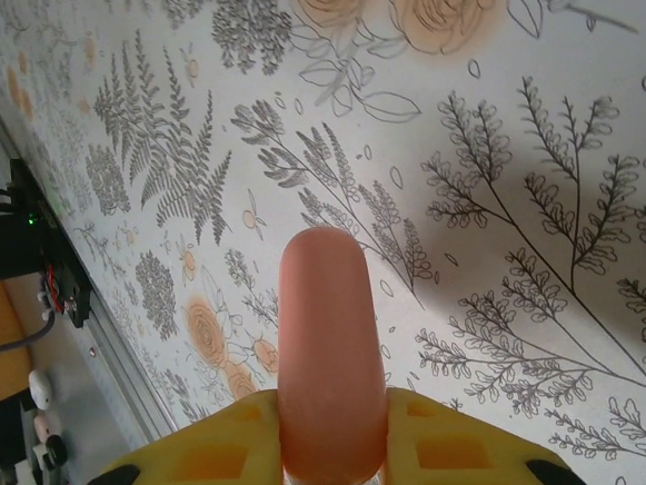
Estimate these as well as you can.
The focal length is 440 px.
lens-to-charging case at (324,347) distance ... 82 mm.
the surface at (444,32) camera distance ... 112 mm.
depth to the surface at (294,168) ... 164 mm.
